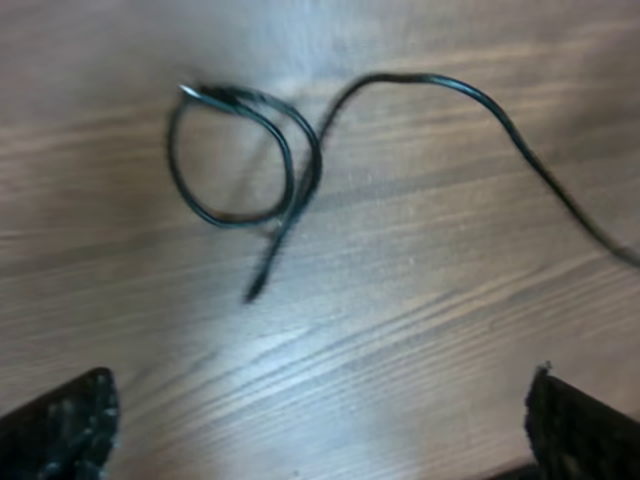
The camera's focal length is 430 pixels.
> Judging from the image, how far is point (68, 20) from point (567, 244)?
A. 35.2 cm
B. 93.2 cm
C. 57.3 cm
A
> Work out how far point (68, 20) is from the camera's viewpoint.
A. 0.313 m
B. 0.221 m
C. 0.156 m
B
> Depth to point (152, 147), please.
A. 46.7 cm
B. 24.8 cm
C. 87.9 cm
B
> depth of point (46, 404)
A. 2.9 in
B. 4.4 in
A
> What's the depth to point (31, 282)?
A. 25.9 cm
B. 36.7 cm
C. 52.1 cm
A
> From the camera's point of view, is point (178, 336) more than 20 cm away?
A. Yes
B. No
A
